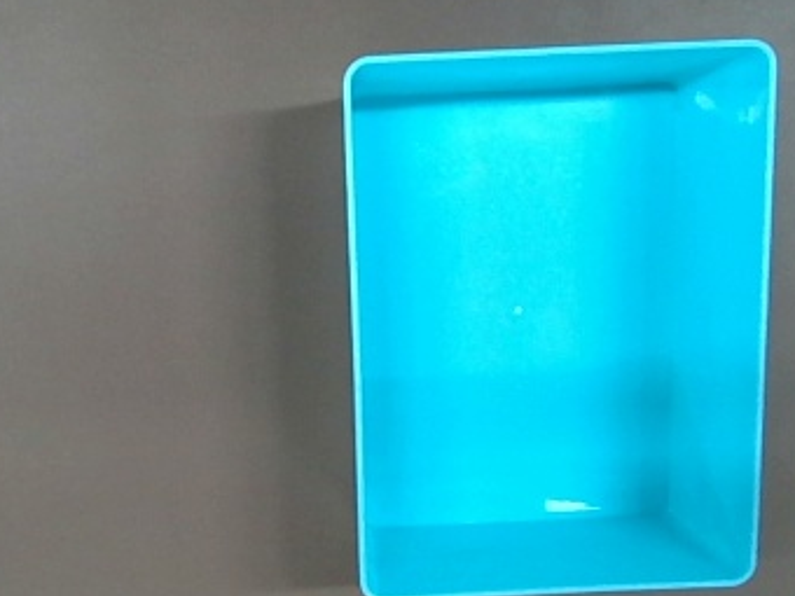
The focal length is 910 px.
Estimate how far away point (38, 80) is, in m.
0.595
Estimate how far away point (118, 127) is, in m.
0.600
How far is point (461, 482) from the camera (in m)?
0.635
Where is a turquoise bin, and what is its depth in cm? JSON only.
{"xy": [555, 321], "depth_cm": 61.6}
